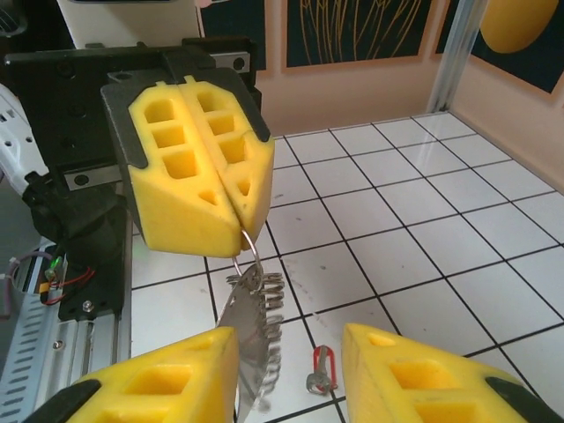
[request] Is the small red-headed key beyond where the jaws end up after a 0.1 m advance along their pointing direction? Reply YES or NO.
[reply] YES.
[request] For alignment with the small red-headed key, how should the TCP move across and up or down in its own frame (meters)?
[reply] Right 0.041 m, then down 0.241 m.
